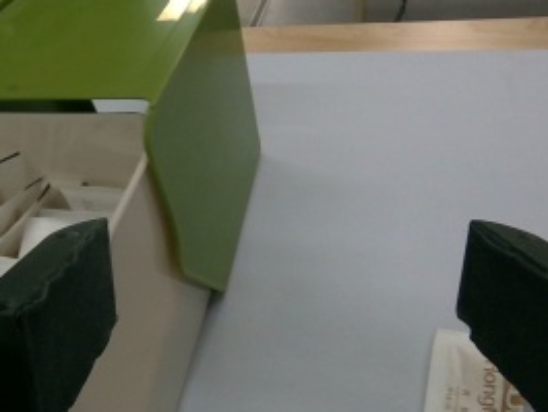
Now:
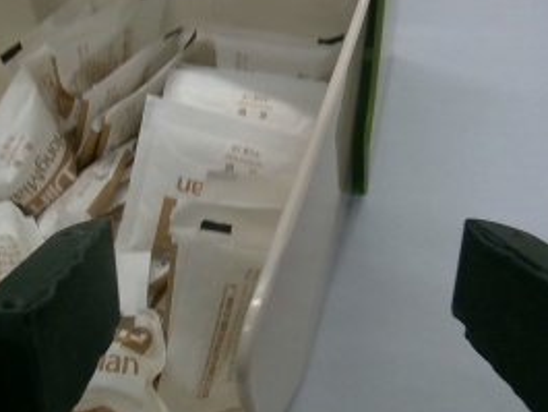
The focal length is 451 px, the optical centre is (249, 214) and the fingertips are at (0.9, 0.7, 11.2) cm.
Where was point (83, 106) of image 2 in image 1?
out of view
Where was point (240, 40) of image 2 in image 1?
[83, 191]
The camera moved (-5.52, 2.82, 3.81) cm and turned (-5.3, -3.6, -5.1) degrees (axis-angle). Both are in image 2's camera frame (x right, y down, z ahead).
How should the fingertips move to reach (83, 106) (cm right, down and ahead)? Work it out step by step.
Match in image 1: out of view, so can't triangulate
Depth ≈ 16.7 cm
Right of the camera = (x - centre x) × depth / focal length = (83 - 249) × 16.7 / 451 = -6.1 cm
Down from the camera = (y - centre y) × depth / focal length = (106 - 214) × 16.7 / 451 = -4.0 cm
Offset = (right, down, depth) - fingertips = (-6.1, -4.0, 16.7) - (0.9, 0.7, 11.2) = (-7.0, -4.7, 5.5) cm
Between the fingers? no
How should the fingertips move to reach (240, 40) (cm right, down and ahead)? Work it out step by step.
Match in image 1: (83, 191)
Lens distortion: small
Corrected for the turn = (83, 191) rotated by (5.3, 3.6, 5.1) degrees = (117, 136)
Parallax in x = 117 - 240 = -123 px
Pixels from centre = 117 - 249 = -132 px
Depth = (focal length × move right - pixels from centre × move ahead) / parallax = (451 × (-5.52) - (-132) × 3.81) / (-123) = (-2489.52 - (-502.92)) / (-123) = -1986.6 / (-123) = 16.2 cm
Right of the camera = (x - centre x) × depth / focal length = (240 - 249) × 16.2 / 451 = -0.3 cm
Down from the camera = (y - centre y) × depth / focal length = (40 - 214) × 16.2 / 451 = -6.3 cm
Offset = (right, down, depth) - fingertips = (-0.3, -6.3, 16.2) - (0.9, 0.7, 11.2) = (-1.2, -7.0, 5.0) cm
Between the fingers? no
